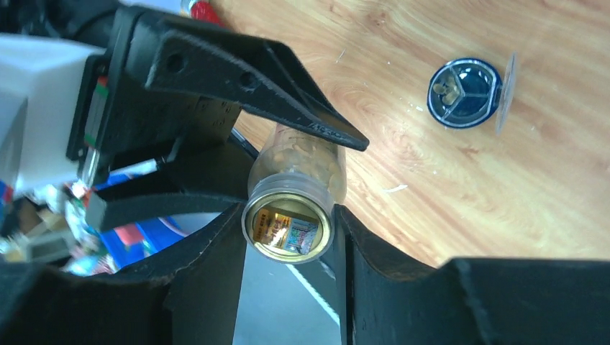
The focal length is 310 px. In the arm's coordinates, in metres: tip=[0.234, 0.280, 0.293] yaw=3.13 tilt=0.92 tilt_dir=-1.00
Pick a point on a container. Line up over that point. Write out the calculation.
Container: pixel (297, 182)
Where the gripper would land: (289, 208)
Error right in the image ≈ 0.015 m
Error up in the image ≈ 0.016 m
Image right, in the arm's axes = (cos(yaw), sin(yaw)) = (cos(3.13), sin(3.13)) = (-1.000, 0.012)
Image up, in the arm's axes = (-sin(yaw), cos(yaw)) = (-0.012, -1.000)
Move = error right × image right + error up × image up = 0.015 × (-1.000, 0.012) + 0.016 × (-0.012, -1.000) = (-0.015, -0.016) m
Goal = tip + move = (0.234, 0.280) + (-0.015, -0.016) = (0.219, 0.264) m
Distance to move = √((-0.015)² + (-0.016)²) = 0.022 m
Lined up before moving (within 0.02 m)? 0.022 ≥ 0.02, so no
